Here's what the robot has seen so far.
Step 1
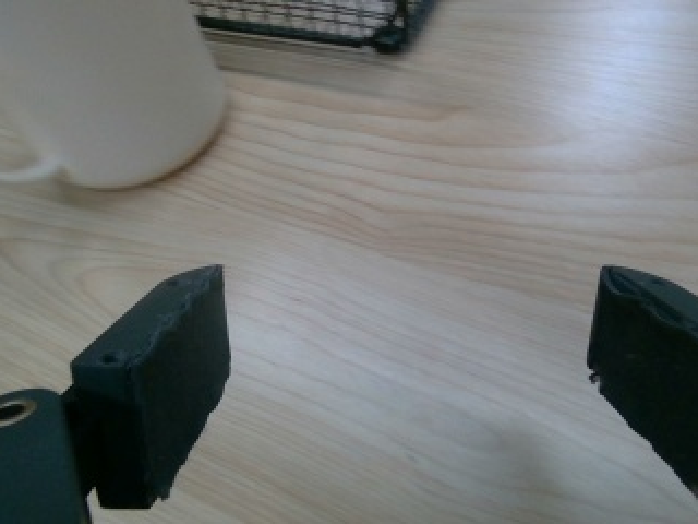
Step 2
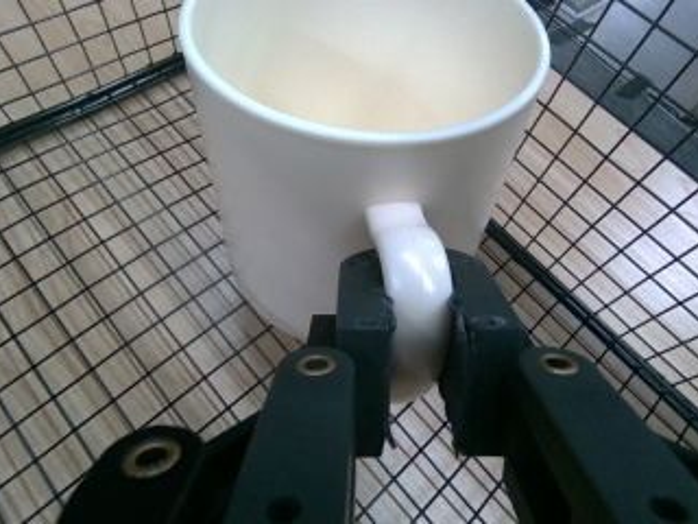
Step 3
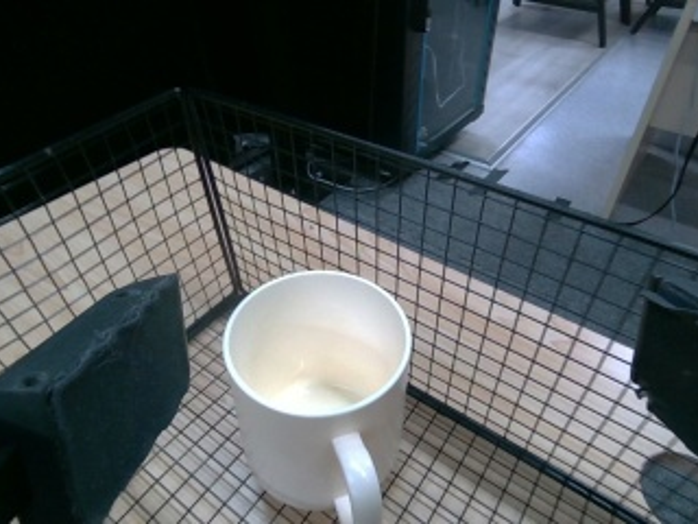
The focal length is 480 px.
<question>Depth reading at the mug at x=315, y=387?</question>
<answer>27.5 centimetres</answer>
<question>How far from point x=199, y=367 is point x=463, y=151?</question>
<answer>160.1 centimetres</answer>
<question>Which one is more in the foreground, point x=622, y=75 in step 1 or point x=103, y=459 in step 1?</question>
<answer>point x=103, y=459 in step 1</answer>
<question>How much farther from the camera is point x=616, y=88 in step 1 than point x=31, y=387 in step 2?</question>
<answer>3.9 centimetres</answer>
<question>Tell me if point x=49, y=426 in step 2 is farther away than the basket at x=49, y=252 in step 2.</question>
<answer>nope</answer>
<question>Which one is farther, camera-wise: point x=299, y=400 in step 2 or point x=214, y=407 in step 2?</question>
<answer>point x=214, y=407 in step 2</answer>
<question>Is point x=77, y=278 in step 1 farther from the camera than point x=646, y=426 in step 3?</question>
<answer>nope</answer>
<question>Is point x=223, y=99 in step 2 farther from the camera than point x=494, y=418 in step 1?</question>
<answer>nope</answer>
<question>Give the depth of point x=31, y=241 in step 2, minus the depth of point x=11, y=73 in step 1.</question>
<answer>2.8 centimetres</answer>
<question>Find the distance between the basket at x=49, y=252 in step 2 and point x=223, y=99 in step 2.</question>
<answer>13.8 centimetres</answer>
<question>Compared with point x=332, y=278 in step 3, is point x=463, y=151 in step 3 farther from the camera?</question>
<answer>yep</answer>
